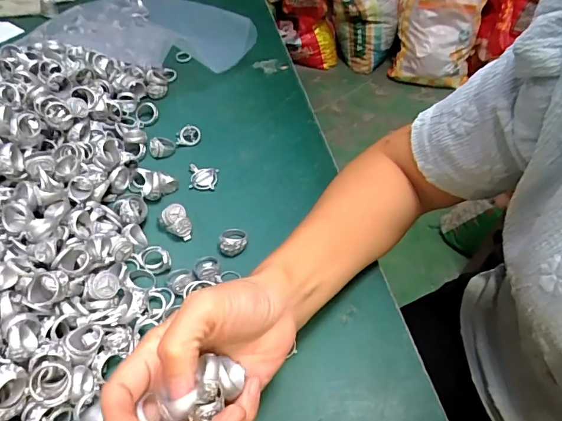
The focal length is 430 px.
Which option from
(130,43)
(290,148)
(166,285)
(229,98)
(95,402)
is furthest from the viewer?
(130,43)

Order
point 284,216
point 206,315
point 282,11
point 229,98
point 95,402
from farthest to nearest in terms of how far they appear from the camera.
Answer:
point 282,11 → point 229,98 → point 284,216 → point 95,402 → point 206,315

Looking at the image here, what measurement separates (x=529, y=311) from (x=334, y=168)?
0.768 ft

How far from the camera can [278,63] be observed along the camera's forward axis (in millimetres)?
581

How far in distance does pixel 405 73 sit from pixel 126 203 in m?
1.76

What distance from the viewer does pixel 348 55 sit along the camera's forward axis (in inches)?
77.36

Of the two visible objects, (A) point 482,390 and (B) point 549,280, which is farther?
(A) point 482,390

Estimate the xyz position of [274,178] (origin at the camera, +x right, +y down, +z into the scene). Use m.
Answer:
(-0.006, -0.033, 0.444)

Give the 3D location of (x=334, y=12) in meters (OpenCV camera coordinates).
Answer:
(0.231, -0.861, 1.866)

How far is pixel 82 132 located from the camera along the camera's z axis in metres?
0.43

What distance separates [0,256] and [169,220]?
0.422 feet

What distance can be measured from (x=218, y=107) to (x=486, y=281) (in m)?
0.38

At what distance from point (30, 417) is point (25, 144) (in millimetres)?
230

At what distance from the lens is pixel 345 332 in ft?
1.12

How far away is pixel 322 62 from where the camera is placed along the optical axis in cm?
200.9

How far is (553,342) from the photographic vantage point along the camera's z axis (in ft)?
0.85

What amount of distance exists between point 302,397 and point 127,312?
14.3 cm

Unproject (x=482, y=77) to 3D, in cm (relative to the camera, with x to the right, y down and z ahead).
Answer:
(14.7, -9.7, 31.4)

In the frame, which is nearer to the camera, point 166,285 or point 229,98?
point 166,285

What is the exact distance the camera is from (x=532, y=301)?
270 mm

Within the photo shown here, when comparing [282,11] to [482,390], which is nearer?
[482,390]

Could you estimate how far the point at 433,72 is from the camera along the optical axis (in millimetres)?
1881

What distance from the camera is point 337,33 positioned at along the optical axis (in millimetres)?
1895
